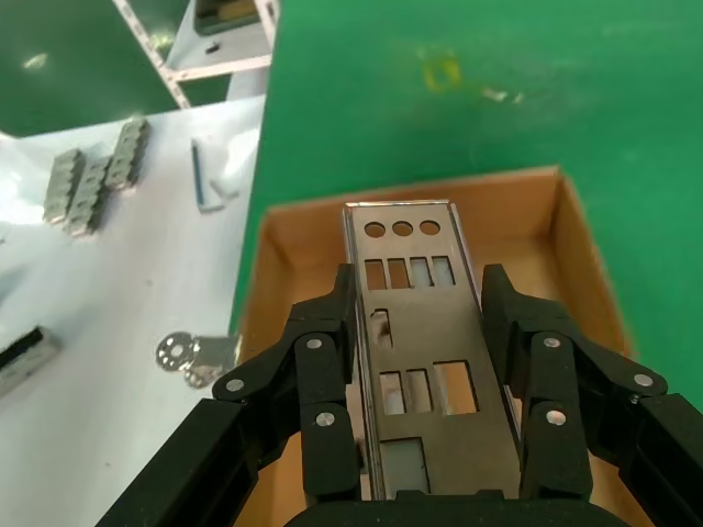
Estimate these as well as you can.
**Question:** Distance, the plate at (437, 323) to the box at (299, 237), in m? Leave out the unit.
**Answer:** 0.161

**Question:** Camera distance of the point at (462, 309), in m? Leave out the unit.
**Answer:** 0.166

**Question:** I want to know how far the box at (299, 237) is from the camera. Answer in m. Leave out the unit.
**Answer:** 0.307

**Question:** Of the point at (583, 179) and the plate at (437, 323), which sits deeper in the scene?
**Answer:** point at (583, 179)

